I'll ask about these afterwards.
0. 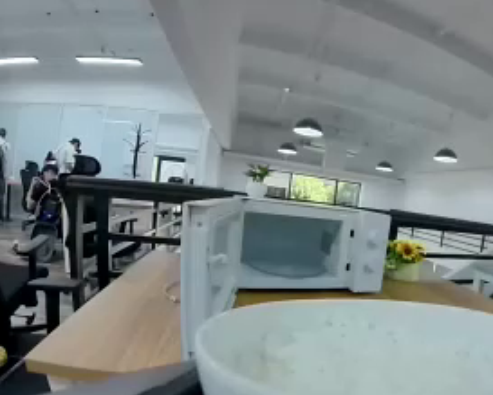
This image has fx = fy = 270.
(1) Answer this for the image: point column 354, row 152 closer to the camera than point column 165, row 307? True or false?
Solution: False
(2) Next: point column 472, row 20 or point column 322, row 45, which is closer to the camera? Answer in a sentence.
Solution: It looks like point column 472, row 20 is nearer.
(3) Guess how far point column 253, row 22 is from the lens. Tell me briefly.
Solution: Looks like 405cm.
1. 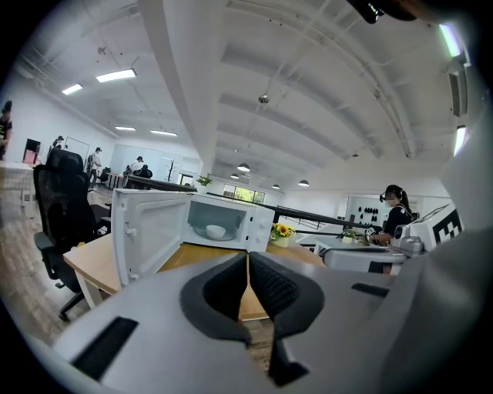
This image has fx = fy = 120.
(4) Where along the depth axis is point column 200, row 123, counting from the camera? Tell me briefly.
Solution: 227cm from the camera.
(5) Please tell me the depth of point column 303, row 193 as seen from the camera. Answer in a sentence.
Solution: Its depth is about 582cm.
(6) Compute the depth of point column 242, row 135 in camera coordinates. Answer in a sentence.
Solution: Its depth is about 433cm.
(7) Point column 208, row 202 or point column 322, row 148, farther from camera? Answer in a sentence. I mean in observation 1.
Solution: Point column 322, row 148 is further away.
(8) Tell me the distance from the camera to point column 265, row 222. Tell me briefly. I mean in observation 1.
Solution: About 57cm.
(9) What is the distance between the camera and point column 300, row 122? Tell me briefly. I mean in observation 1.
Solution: Estimated at 308cm.
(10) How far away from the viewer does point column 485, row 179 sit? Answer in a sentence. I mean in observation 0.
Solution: It's 454cm away.
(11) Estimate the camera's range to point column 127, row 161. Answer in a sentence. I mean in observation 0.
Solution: Point column 127, row 161 sits about 479cm away.
